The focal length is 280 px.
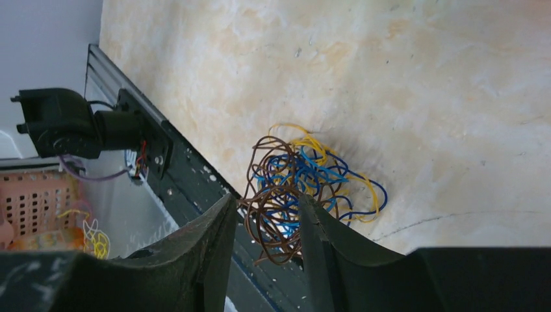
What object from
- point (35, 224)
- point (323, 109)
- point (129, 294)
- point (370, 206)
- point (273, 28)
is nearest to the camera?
point (129, 294)

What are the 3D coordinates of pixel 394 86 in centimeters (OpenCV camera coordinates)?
(8.4, -5.0, 19.8)

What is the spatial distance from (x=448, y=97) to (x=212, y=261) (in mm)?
173

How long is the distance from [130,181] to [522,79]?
0.552 meters

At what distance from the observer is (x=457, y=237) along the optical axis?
180mm

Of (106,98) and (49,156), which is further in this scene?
(106,98)

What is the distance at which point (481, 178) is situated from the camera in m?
0.169

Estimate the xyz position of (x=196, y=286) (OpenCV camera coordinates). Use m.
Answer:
(-0.019, 0.031, 0.067)

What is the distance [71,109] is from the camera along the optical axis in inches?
14.59

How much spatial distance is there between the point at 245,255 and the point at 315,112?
7.11 inches

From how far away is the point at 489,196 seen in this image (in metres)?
0.167

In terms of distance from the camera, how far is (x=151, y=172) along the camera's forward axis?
454mm

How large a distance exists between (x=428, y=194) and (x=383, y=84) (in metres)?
0.084

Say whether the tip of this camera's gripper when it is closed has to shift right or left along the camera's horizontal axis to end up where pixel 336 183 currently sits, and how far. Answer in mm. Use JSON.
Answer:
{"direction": "right", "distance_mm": 54}

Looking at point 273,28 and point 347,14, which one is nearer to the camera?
point 347,14

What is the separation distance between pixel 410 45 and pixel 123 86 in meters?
0.493

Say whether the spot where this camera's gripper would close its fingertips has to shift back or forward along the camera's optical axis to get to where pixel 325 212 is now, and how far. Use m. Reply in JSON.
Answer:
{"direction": "back", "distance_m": 0.039}

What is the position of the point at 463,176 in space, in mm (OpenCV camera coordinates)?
(118, 12, 175)

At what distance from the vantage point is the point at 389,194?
0.207m

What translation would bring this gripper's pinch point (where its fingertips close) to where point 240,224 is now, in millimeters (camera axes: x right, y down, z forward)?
(-36, 56, 173)

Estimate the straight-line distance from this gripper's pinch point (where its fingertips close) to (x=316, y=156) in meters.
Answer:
0.103

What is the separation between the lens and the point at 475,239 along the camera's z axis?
0.174 m

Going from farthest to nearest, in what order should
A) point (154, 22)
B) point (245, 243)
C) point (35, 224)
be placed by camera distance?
point (35, 224)
point (154, 22)
point (245, 243)

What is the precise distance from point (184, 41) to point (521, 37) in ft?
1.136

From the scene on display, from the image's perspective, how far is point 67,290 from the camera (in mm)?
31

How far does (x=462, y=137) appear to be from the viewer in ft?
0.569

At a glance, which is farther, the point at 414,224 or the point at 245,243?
the point at 245,243
